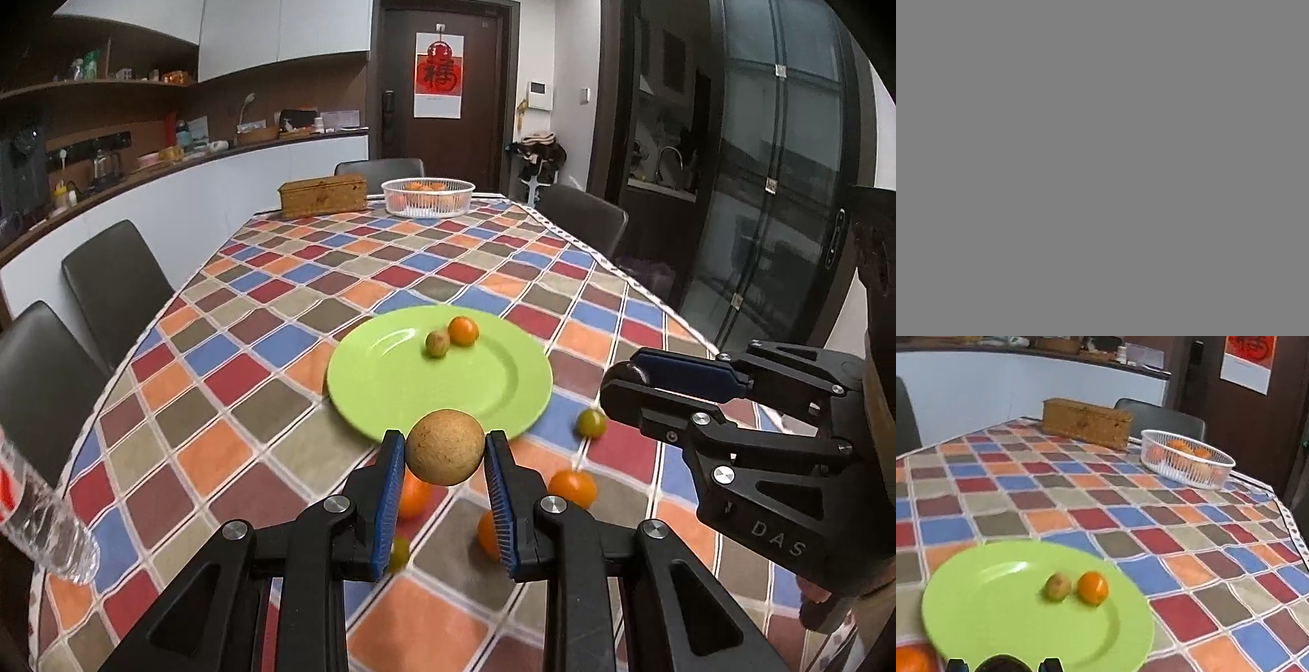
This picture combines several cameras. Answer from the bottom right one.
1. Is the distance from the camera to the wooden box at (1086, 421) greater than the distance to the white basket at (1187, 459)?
Yep
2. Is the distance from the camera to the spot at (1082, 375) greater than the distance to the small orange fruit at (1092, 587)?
Yep
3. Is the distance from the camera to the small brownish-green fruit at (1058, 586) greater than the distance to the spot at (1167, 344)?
Nope
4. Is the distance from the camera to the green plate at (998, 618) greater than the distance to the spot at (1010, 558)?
Nope
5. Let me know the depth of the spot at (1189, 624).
It's about 37.9 centimeters away.
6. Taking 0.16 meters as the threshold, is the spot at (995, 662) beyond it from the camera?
Nope
